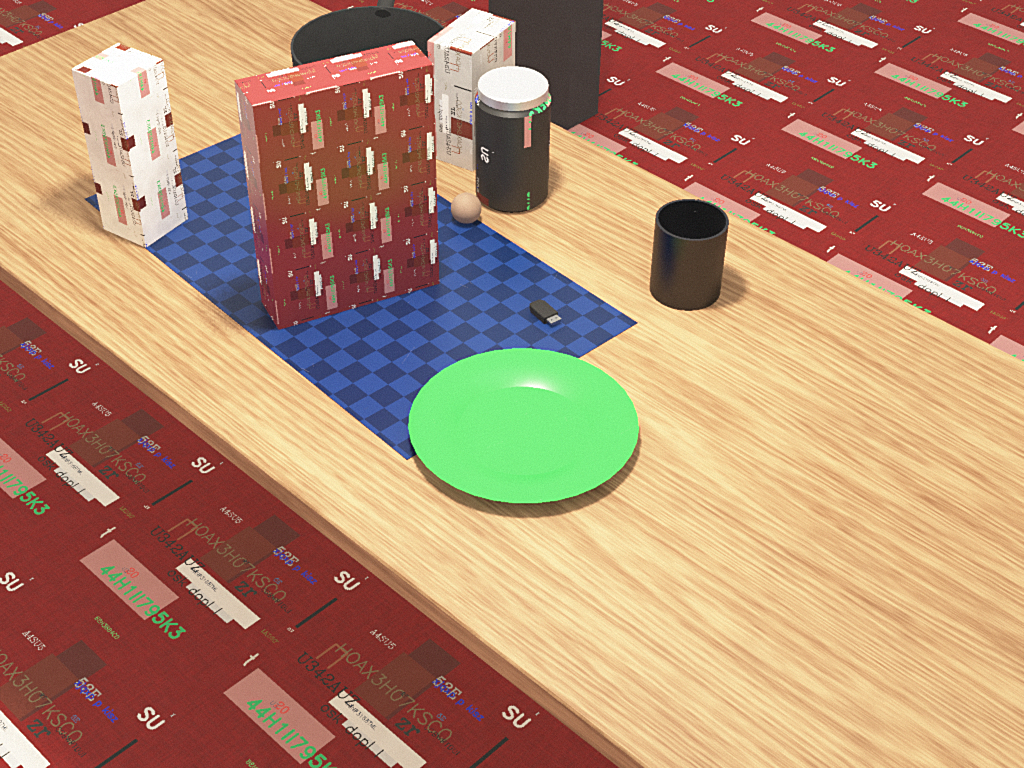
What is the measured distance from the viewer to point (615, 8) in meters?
3.57

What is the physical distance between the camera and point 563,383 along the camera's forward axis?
1.55 meters

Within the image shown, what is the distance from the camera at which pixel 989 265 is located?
9.182 feet

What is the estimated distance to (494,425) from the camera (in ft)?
4.95

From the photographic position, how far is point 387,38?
1.98 metres

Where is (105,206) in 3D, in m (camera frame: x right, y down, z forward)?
(-0.469, -0.205, 1.740)

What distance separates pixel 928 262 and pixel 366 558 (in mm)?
1721

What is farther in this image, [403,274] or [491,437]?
[403,274]

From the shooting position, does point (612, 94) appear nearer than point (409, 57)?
No

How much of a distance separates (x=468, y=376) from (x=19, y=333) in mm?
1340

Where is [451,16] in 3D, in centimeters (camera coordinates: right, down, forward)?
(-14.2, -86.0, 352.9)

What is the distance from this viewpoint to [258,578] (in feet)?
7.20

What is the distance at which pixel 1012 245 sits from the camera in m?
2.85

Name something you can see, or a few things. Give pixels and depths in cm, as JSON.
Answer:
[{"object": "box", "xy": [131, 143], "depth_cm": 165.6}]

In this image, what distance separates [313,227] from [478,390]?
242 millimetres

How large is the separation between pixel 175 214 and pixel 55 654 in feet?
2.29

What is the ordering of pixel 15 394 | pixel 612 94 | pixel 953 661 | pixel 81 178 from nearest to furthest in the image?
1. pixel 953 661
2. pixel 81 178
3. pixel 15 394
4. pixel 612 94

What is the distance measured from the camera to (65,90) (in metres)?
2.01
